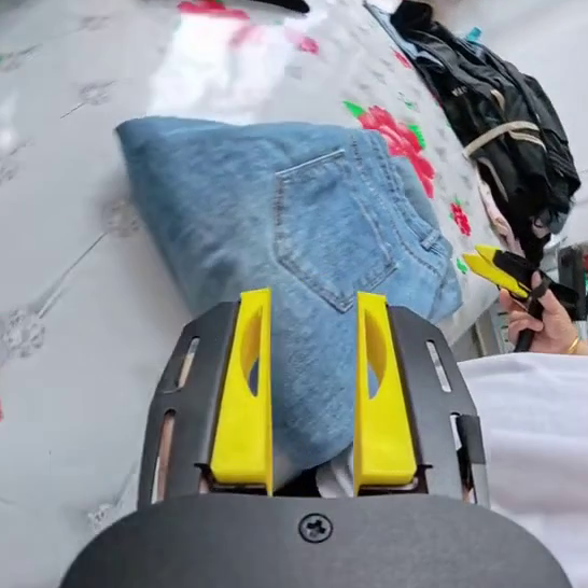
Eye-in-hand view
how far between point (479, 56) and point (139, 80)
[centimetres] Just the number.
115
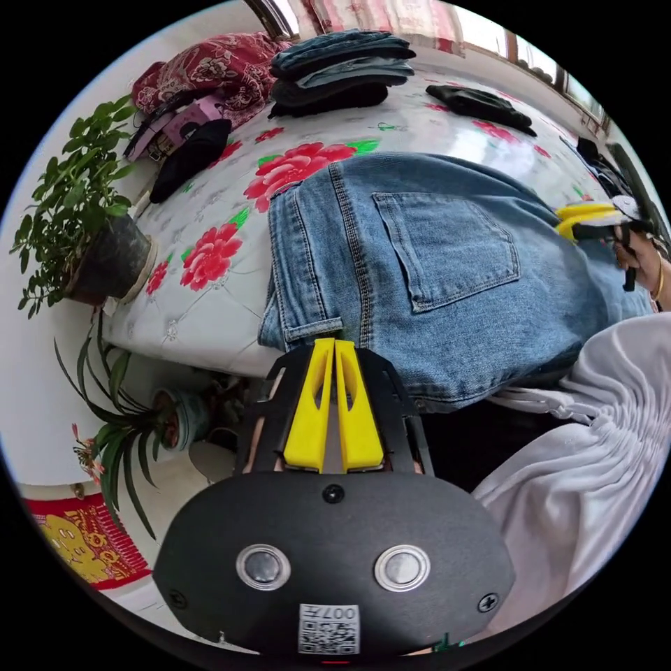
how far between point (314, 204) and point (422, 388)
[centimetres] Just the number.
22
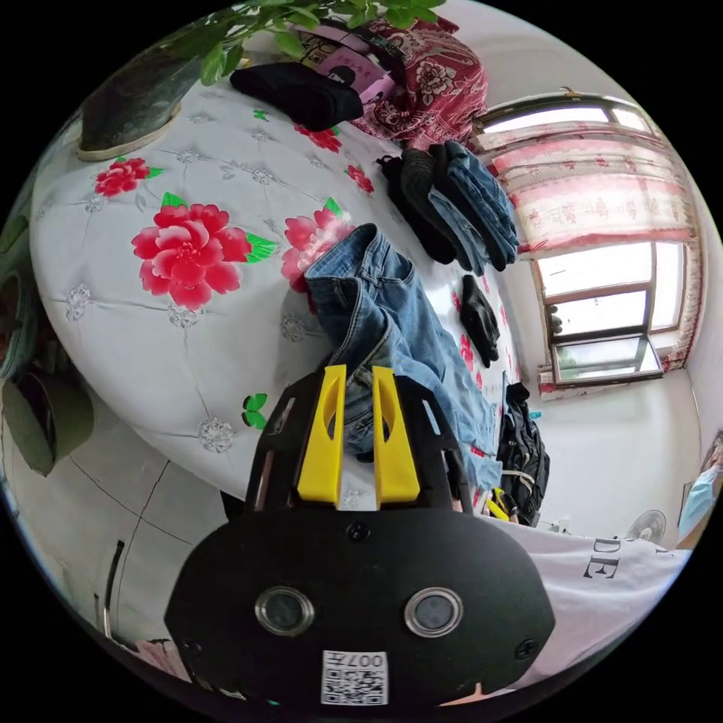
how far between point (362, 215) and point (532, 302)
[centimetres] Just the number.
223
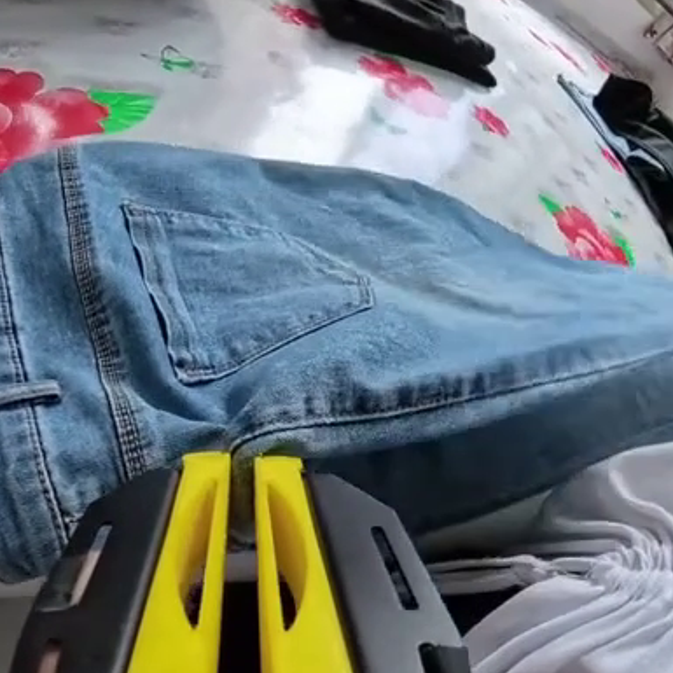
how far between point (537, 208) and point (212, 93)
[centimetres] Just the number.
47
